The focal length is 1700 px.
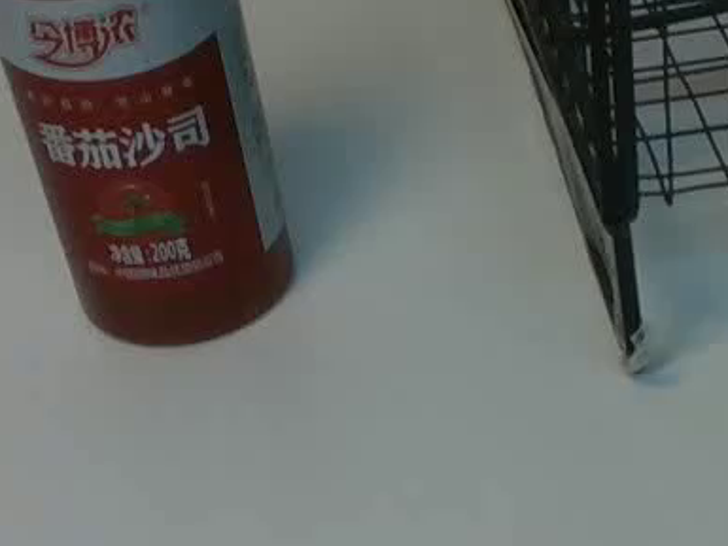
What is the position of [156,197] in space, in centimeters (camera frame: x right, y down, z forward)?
(-4.4, -1.6, 36.6)

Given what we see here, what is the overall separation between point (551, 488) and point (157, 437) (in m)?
0.087

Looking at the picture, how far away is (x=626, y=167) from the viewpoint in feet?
1.108

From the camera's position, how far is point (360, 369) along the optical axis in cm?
37.7

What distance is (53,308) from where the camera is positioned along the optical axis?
410 mm

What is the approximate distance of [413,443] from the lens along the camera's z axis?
1.168 feet

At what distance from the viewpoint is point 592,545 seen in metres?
0.326

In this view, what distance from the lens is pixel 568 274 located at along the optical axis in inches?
15.46

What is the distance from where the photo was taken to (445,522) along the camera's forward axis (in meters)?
0.337

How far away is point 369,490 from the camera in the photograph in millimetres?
347

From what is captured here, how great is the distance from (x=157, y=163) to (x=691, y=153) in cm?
13.7

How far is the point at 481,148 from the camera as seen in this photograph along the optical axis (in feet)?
1.436

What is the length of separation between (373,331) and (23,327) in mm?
84

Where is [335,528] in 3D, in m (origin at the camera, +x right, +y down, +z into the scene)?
(-0.006, 0.051, 0.340)

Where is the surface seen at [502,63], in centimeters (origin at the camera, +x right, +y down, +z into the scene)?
(3.8, -5.7, 46.9)
